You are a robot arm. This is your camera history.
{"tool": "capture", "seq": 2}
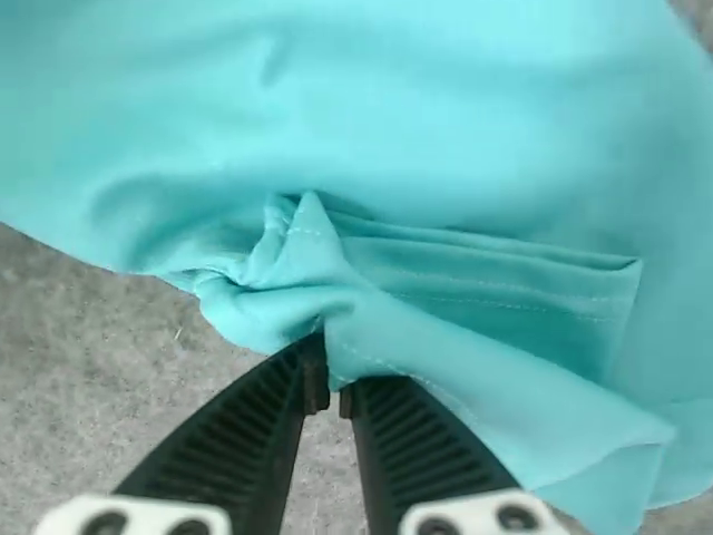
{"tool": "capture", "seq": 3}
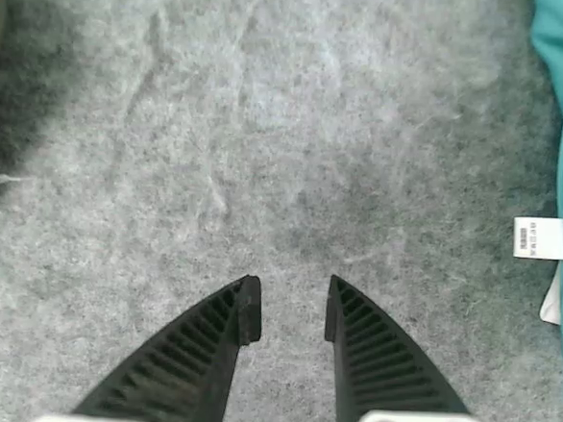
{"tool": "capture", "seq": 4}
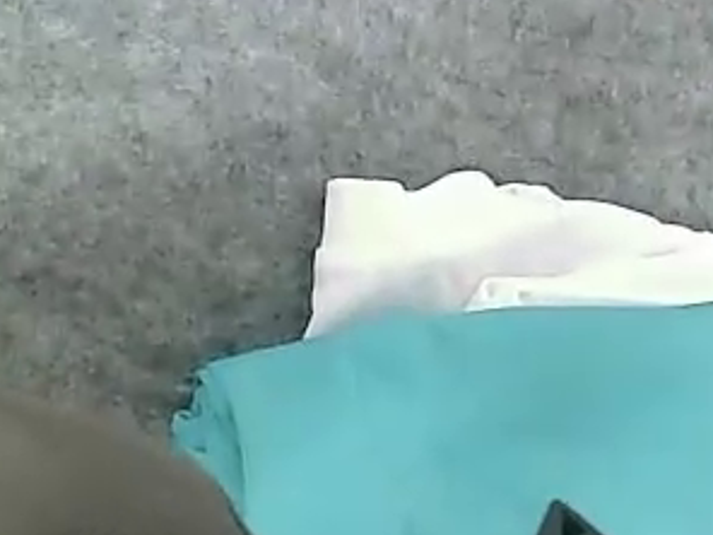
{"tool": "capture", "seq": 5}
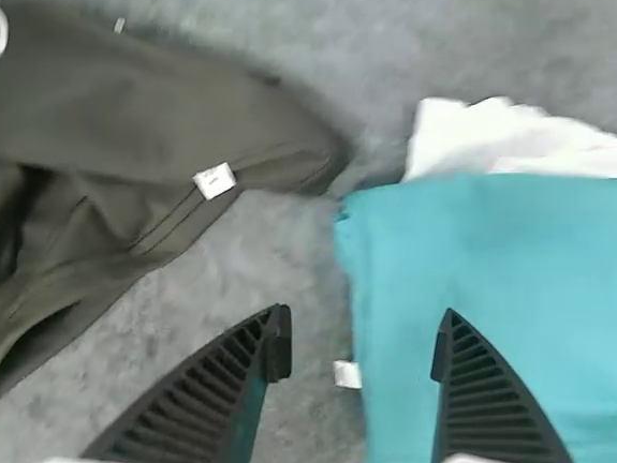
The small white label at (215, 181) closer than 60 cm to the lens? Yes.
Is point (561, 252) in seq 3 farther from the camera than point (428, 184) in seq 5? No.
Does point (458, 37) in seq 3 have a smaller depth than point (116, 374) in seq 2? Yes.
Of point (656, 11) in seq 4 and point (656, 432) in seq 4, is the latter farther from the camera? No.
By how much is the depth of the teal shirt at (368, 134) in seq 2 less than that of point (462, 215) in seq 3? 2.1 cm.
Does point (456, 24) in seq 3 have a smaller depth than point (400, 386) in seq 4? Yes.
